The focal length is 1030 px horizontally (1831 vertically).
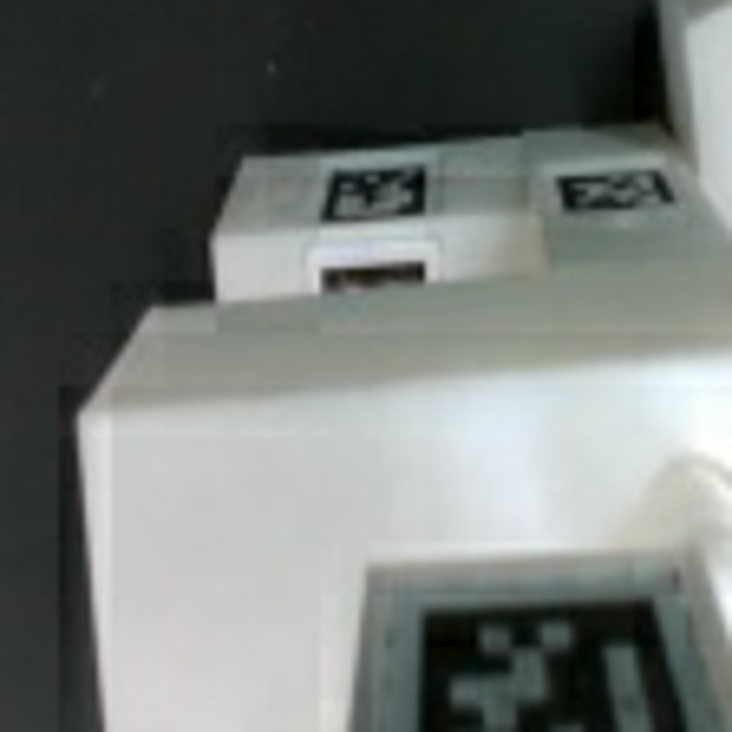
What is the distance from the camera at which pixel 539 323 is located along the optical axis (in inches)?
5.41

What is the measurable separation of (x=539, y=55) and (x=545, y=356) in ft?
0.318

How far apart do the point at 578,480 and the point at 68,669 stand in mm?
157

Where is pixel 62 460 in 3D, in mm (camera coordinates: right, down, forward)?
(-67, 12, 242)

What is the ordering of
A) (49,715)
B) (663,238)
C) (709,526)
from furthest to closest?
(49,715) > (663,238) > (709,526)

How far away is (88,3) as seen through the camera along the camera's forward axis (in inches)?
8.88

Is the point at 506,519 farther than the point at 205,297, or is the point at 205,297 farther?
the point at 205,297

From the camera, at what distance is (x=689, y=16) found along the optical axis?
0.192m

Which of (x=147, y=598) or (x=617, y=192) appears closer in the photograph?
(x=147, y=598)

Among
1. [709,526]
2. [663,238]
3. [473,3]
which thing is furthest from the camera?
[473,3]

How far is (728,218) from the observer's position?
0.621 feet

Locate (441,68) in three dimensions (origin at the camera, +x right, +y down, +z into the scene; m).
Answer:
(0.016, -0.036, 0.221)

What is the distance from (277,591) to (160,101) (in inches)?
4.35

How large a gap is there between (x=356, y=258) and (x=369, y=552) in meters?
0.067

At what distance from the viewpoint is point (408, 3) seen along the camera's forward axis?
21.9 cm

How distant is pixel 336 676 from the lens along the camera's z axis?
0.135m

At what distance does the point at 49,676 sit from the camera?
0.250 m

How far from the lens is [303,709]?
0.136 meters

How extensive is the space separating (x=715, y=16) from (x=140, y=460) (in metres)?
0.115

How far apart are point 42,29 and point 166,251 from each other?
3.6 centimetres

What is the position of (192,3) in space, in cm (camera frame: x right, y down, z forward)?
(-3.6, -4.3, 22.3)

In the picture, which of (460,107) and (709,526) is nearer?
(709,526)

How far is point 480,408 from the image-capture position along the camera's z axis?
0.128 metres
